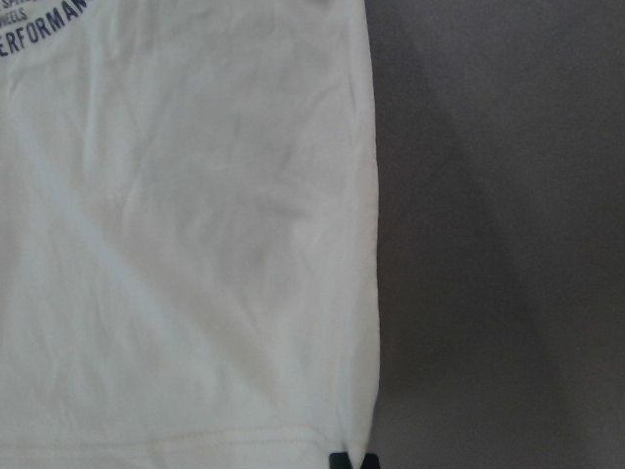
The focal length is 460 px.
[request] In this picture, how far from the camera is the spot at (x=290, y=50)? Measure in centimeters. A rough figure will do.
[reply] 20
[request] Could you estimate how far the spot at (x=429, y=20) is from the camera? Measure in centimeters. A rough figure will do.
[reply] 19
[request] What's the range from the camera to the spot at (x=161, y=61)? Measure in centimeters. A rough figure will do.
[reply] 22
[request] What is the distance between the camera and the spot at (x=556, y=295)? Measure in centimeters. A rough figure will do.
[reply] 18
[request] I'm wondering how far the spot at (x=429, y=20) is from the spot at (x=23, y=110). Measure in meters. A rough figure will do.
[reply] 0.21
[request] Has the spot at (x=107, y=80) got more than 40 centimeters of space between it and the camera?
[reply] no
